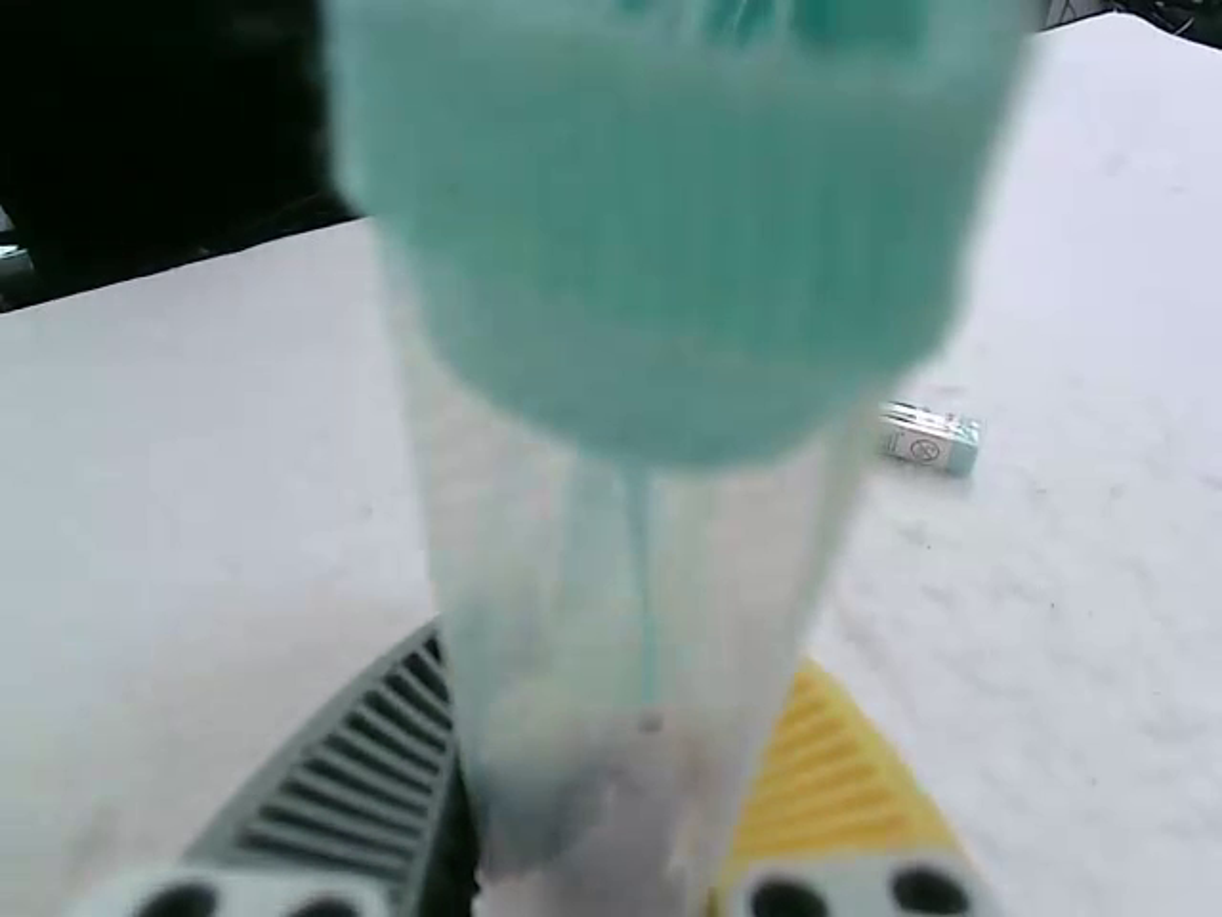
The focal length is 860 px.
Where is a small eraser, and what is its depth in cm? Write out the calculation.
Pixel: (930, 436)
Endpoints: (921, 467), (935, 414)
Size in pixels = sqrt((935 - 921)^2 + (467 - 414)^2) = 55 px
Actual size ≈ 2.0 cm
Depth = focal length * actual size / size in pixels = 860 * 2.0 / 55 = 31.3 cm
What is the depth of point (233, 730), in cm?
25.8
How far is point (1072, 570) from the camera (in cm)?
27.0
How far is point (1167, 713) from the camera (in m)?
0.231
